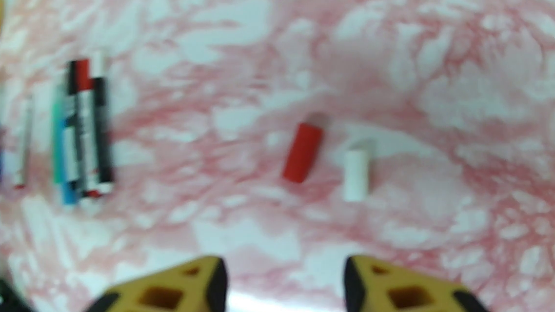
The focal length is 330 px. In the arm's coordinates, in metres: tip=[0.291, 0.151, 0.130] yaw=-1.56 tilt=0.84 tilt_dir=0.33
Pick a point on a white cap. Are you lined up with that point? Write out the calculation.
White cap: pixel (357, 176)
Where the gripper would land if lowered vertically: (350, 241)
Error right in the picture: about 0.007 m
Error up in the picture: about 0.041 m
Picture right, in the arm's axes = (cos(yaw), sin(yaw)) = (cos(-1.56), sin(-1.56)) = (0.011, -1.000)
Picture up, in the arm's axes = (-sin(yaw), cos(yaw)) = (1.000, 0.011)
Move = error right * picture right + error up * picture up = 0.007 * (0.011, -1.000) + 0.041 * (1.000, 0.011) = (0.041, -0.007) m
Goal = tip + move = (0.291, 0.151) + (0.041, -0.007) = (0.332, 0.144) m
Length of the move = sqrt(0.041^2 + (-0.007)^2) = 0.042 m
Lined up (within 0.02 m)? 0.042 >= 0.02, so no
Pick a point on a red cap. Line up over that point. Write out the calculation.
Red cap: pixel (304, 152)
Where the gripper would land if lowered vertically: (350, 241)
Error right in the picture: about -0.025 m
Error up in the picture: about 0.058 m
Picture right, in the arm's axes = (cos(yaw), sin(yaw)) = (cos(-1.56), sin(-1.56)) = (0.011, -1.000)
Picture up, in the arm's axes = (-sin(yaw), cos(yaw)) = (1.000, 0.011)
Move = error right * picture right + error up * picture up = -0.025 * (0.011, -1.000) + 0.058 * (1.000, 0.011) = (0.058, 0.026) m
Goal = tip + move = (0.291, 0.151) + (0.058, 0.026) = (0.349, 0.177) m
Length of the move = sqrt(0.058^2 + 0.026^2) = 0.064 m
Already lined up (within 0.02 m)? 0.064 >= 0.02, so no
